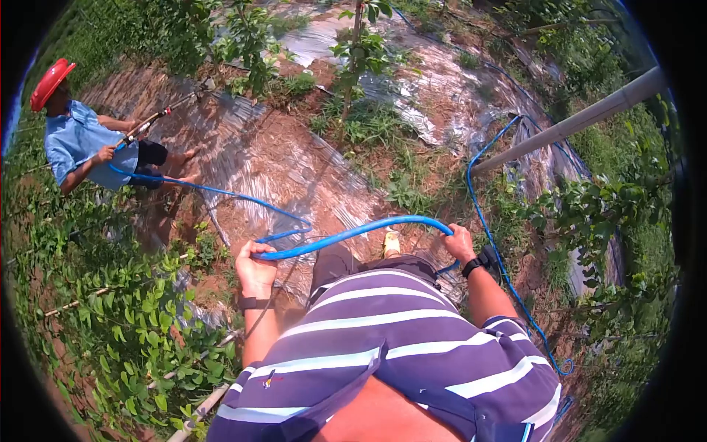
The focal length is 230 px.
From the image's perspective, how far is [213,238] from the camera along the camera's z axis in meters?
1.38

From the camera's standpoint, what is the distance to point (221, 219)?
139.6cm

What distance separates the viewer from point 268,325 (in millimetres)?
422

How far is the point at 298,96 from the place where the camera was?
151.3 centimetres

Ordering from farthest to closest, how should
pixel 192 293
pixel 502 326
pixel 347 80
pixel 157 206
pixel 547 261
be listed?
pixel 157 206 → pixel 547 261 → pixel 192 293 → pixel 347 80 → pixel 502 326

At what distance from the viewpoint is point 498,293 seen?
0.39m

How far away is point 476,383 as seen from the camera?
0.14 metres

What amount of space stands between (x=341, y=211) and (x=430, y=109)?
105.5cm

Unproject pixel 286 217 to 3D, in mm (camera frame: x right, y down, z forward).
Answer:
(-361, 29, 1393)

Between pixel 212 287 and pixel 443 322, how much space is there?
62.31 inches

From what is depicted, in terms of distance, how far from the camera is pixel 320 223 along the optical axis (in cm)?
137.2

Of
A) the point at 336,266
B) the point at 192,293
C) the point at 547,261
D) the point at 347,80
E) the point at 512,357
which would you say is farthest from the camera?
the point at 547,261

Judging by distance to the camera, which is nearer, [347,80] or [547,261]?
[347,80]

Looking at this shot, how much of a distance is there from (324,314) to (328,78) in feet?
5.66

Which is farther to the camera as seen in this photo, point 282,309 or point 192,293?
point 282,309

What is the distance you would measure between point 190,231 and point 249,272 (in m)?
1.41

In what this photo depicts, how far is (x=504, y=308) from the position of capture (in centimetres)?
35.2

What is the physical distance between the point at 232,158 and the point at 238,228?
516 millimetres

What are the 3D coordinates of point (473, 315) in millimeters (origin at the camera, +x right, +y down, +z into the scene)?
(285, 227, 407)

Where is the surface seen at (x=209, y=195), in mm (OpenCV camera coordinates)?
(-969, -129, 1419)

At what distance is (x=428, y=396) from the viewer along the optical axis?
0.13m

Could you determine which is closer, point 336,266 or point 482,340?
point 482,340

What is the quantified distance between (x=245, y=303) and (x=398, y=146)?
1.30 m
